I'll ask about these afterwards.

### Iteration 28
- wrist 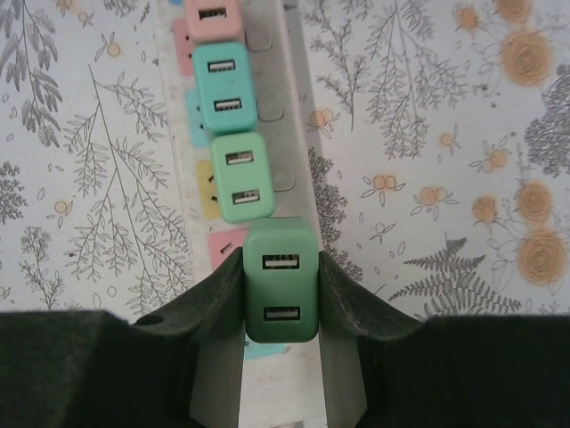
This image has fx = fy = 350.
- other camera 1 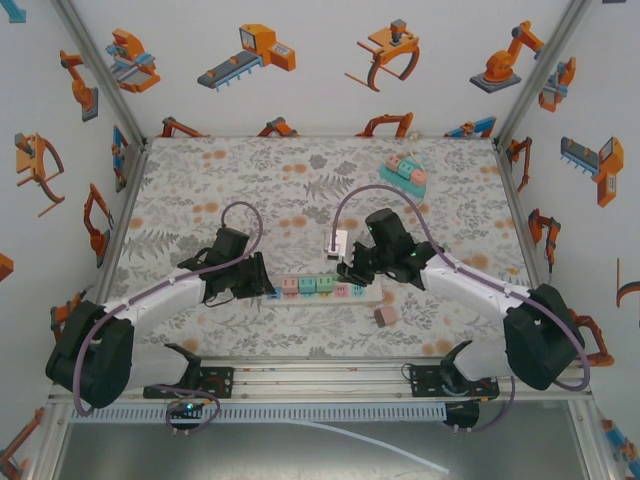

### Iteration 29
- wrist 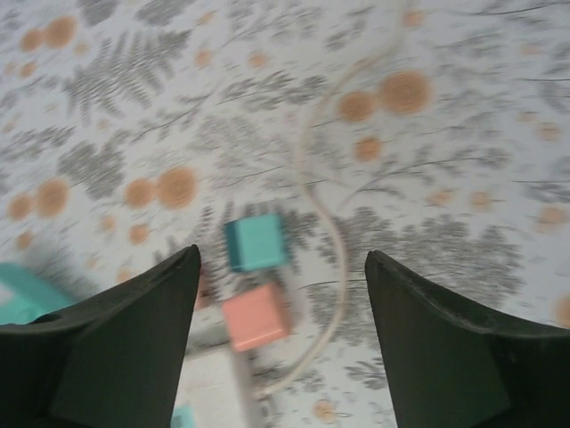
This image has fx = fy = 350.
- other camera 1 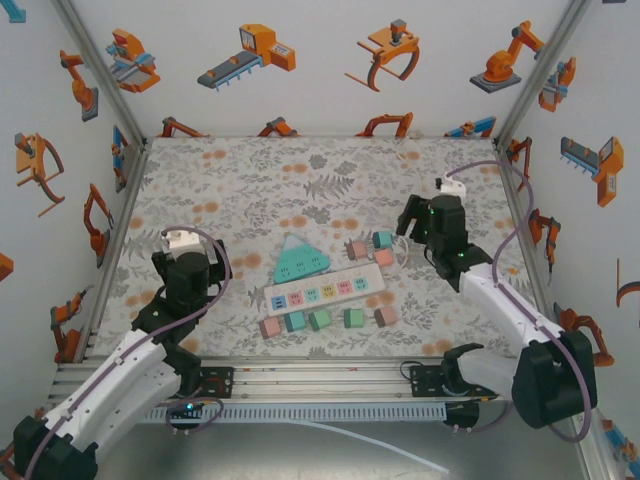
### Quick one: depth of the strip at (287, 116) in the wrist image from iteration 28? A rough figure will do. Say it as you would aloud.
twenty-one centimetres

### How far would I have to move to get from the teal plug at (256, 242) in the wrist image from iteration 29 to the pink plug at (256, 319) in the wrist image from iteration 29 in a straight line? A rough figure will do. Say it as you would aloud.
six centimetres

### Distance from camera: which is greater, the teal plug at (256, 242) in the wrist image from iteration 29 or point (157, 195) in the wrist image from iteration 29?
point (157, 195) in the wrist image from iteration 29

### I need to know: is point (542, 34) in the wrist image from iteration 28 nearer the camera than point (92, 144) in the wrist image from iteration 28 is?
no

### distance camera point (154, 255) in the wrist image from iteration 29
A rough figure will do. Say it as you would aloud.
thirty-two centimetres

